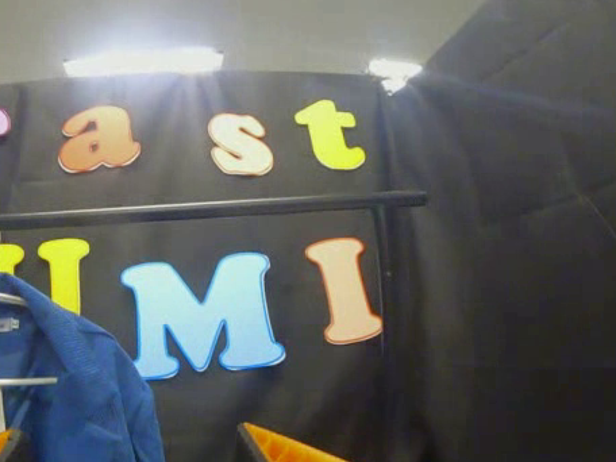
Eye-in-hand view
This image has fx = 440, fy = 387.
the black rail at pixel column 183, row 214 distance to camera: 0.380 m
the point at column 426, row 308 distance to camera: 1.066 m
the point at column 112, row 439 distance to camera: 0.319 m
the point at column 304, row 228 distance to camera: 1.088 m
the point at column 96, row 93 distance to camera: 1.097 m
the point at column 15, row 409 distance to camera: 0.310 m
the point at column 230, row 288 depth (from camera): 0.953 m
